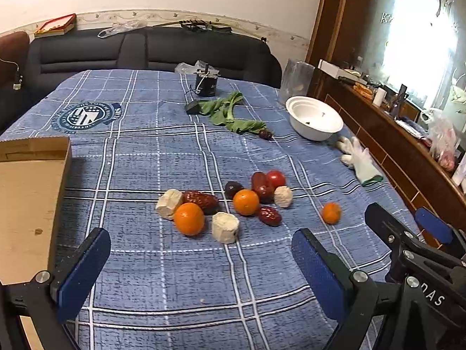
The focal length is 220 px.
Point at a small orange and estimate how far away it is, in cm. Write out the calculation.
Position in the image: (189, 217)
Endpoints: (178, 207), (201, 231)
Apparent size = sqrt((201 - 178)^2 + (231 - 207)^2) = 33 px
True size ≈ 3.5 cm
Distance = focal length * true size / apparent size = 220 * 3.5 / 33 = 23.3 cm
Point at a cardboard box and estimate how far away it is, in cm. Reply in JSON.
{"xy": [18, 195], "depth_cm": 21.3}
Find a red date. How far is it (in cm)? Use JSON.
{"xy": [268, 214], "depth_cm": 25.3}
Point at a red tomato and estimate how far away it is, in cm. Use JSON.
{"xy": [276, 177], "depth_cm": 30.2}
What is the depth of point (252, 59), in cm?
125.3
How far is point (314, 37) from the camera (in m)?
1.121
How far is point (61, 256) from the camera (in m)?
0.180
